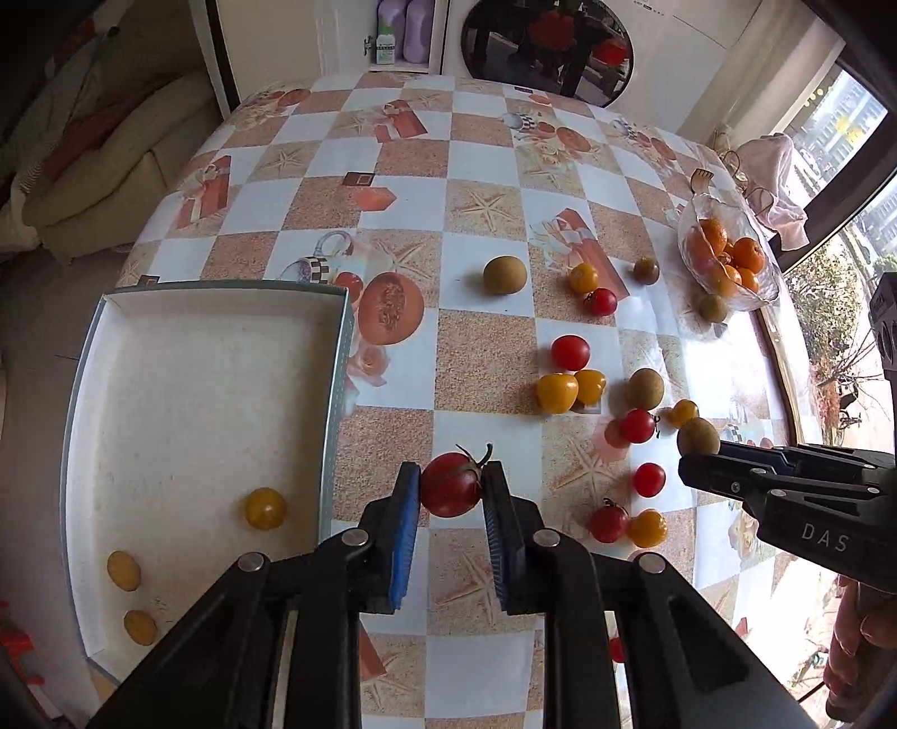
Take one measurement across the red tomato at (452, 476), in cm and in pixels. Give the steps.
Real size ≈ 2.3 cm
Edges: (442, 517), (459, 453)
Size in the image = √((459 − 442)² + (517 − 453)²) = 66 px
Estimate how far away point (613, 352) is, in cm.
22.3
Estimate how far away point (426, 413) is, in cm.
19.7
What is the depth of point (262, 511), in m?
0.15
